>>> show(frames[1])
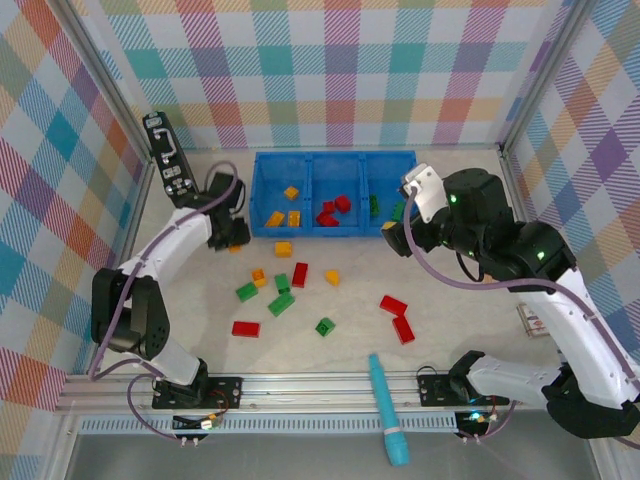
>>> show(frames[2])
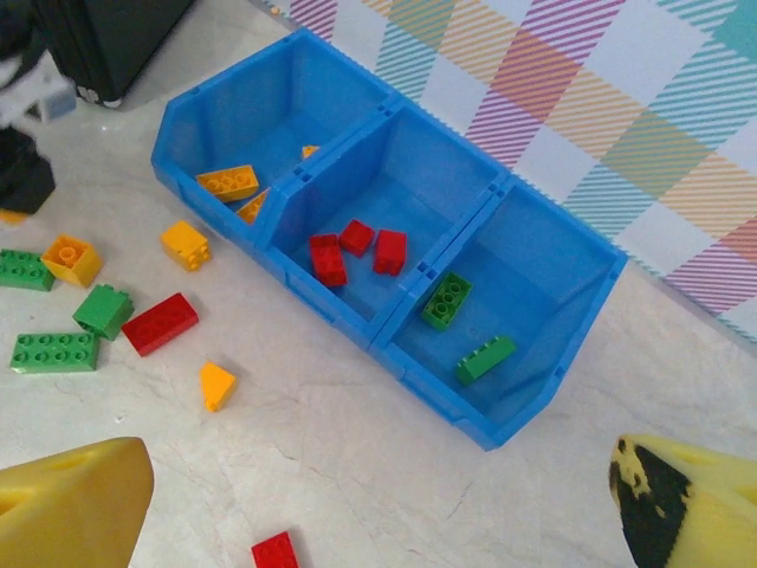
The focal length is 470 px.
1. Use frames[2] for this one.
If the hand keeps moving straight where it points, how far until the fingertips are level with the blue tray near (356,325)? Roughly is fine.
Approximately 13 inches
